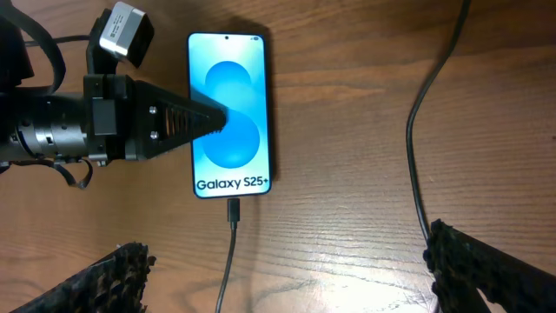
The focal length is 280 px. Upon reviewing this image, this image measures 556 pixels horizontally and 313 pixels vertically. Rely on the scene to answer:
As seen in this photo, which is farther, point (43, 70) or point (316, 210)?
point (43, 70)

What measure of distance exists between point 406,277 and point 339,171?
11.0 cm

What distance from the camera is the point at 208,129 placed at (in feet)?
0.850

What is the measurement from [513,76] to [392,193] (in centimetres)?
12.7

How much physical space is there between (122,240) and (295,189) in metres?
0.275

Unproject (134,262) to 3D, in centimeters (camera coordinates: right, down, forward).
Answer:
(-4.4, 3.3, 8.7)

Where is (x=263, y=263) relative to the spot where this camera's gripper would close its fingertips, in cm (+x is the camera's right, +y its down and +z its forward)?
(-1.3, 8.3, 21.1)

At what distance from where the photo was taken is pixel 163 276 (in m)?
0.367

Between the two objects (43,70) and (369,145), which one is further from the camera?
(43,70)

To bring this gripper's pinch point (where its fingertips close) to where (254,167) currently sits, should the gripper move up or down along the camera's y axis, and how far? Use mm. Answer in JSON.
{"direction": "up", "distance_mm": 23}

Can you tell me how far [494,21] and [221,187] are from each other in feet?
0.869

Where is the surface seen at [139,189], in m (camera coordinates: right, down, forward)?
(-0.182, 0.045, 0.377)

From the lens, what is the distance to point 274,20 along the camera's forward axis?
0.945 feet

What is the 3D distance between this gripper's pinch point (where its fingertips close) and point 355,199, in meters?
0.185

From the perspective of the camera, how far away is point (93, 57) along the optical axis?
23.2 centimetres

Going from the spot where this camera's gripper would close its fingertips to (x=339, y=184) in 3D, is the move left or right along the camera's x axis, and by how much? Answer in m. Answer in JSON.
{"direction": "right", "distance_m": 0.061}

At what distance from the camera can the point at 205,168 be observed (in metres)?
0.269

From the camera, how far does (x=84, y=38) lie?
40.8 cm

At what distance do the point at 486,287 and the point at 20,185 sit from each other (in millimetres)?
661

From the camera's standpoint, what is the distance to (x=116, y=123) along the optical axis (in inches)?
8.23

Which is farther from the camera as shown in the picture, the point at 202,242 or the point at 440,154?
the point at 202,242

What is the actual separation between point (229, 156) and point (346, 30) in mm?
160

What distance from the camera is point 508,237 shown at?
0.218 meters

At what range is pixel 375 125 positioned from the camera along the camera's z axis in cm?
25.3

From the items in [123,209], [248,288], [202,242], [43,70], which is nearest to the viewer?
[248,288]

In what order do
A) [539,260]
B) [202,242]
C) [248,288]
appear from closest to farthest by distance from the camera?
1. [539,260]
2. [248,288]
3. [202,242]

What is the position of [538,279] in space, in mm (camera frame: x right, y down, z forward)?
(56, 27, 60)
